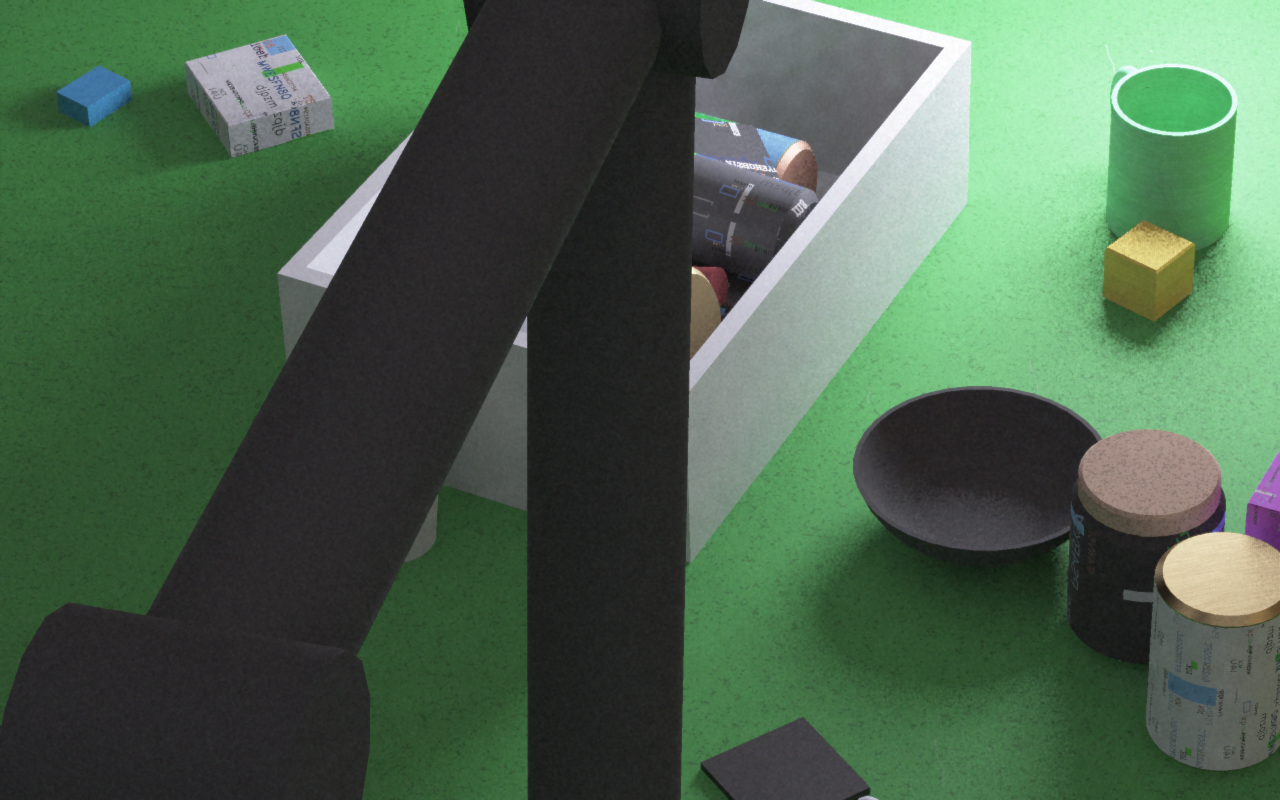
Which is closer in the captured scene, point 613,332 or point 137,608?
point 613,332

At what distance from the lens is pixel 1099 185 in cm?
268.3

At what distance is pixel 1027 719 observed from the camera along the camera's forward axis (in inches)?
90.69

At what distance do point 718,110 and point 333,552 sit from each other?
1297 millimetres

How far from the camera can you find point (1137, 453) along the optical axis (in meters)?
2.309

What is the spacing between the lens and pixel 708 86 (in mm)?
2702

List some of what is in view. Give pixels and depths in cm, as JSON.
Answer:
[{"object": "mug", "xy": [1171, 151], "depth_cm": 257.8}, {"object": "can", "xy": [1216, 652], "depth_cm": 221.1}]

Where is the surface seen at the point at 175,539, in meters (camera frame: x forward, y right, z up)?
(2.441, -0.264, -0.079)

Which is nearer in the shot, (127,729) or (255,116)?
(127,729)

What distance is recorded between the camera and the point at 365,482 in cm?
146.5

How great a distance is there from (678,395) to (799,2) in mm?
874

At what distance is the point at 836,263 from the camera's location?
2.492 meters

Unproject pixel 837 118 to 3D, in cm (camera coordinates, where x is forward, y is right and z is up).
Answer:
(266.7, 12.3, 17.5)

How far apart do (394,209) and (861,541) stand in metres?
0.899

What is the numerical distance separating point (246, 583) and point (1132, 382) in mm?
1185

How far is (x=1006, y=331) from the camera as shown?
8.429 ft

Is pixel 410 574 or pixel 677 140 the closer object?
pixel 677 140

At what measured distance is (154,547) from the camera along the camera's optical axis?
2.436 meters
